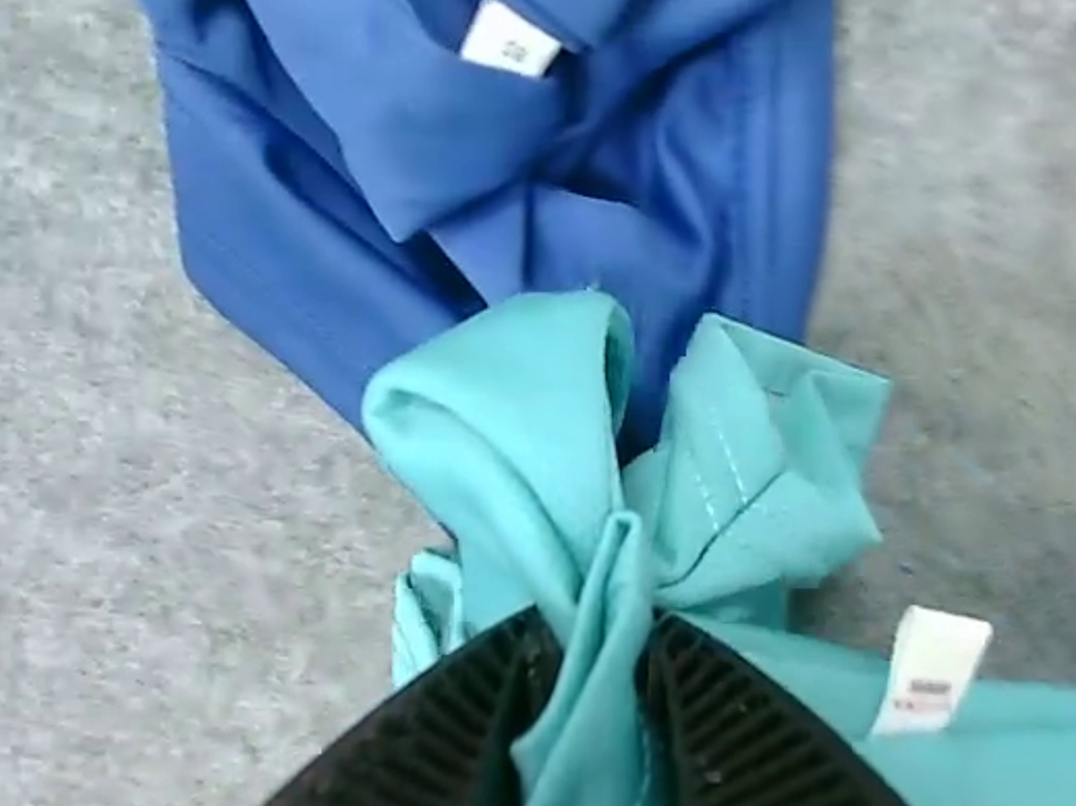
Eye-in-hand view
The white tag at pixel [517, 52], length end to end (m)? 0.015 m
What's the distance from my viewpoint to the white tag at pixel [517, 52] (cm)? 16.4 cm
